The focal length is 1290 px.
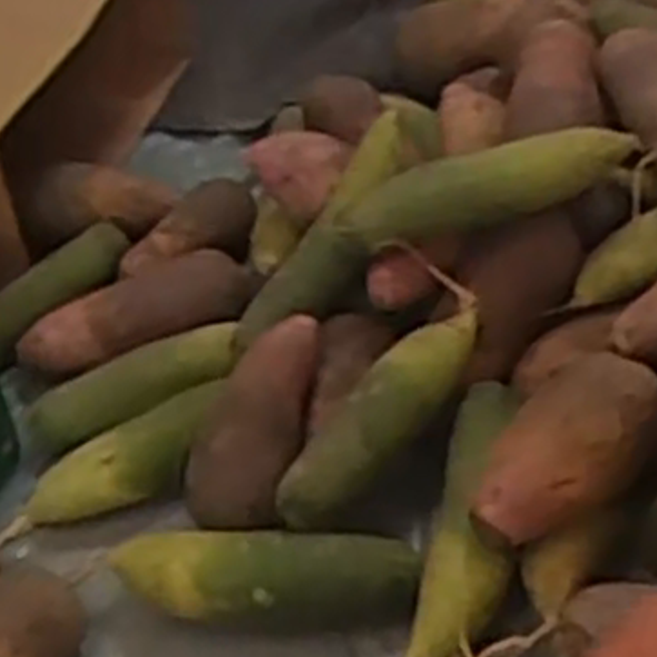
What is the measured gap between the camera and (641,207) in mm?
973

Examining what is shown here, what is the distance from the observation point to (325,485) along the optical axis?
82.5 cm

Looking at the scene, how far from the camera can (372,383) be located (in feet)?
2.794

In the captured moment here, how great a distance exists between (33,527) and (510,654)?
0.346 meters

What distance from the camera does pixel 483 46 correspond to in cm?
119.2

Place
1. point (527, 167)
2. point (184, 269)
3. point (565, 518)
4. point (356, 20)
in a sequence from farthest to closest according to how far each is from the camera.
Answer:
point (356, 20) → point (184, 269) → point (527, 167) → point (565, 518)

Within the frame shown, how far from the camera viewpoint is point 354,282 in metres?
0.917

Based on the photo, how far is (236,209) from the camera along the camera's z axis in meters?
1.097

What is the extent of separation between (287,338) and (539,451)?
19.8cm

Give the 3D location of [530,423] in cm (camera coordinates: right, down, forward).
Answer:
(12.5, 5.9, 80.4)

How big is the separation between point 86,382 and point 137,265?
0.401 feet

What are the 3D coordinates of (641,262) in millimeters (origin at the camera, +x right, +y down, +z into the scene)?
(224, -47, 938)

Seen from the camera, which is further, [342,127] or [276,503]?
[342,127]

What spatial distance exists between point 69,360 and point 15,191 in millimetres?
168

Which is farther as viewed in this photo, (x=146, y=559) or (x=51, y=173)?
(x=51, y=173)

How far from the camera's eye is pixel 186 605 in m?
0.815

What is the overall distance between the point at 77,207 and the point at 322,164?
0.745ft

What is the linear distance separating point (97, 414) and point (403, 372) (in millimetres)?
248

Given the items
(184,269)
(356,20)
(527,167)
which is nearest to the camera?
(527,167)

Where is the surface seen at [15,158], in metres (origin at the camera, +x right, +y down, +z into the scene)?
(-0.267, -0.145, 1.088)

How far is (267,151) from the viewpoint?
1.021m

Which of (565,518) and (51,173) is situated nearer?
(565,518)

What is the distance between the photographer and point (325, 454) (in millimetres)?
824
